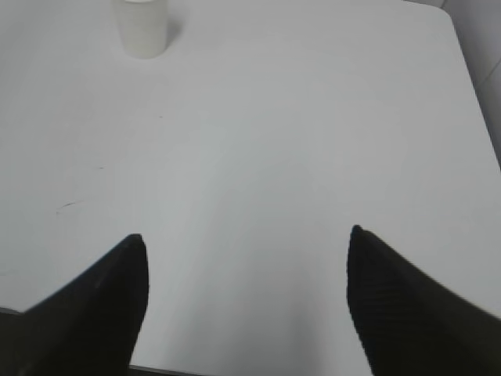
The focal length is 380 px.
Prompt: how much to nudge the hand left or right for the bottle
[mm] Tell me briefly.
Response: Close to 111 mm left.

Prompt: In this wrist-cam shot, should you move up or down to point straight at the bottle? Answer in a sentence.
Response: I'd say up.

Prompt: Along the approach axis, how far is the bottle ahead of the jaws? [mm] Tell me briefly.
Response: Estimated 366 mm.

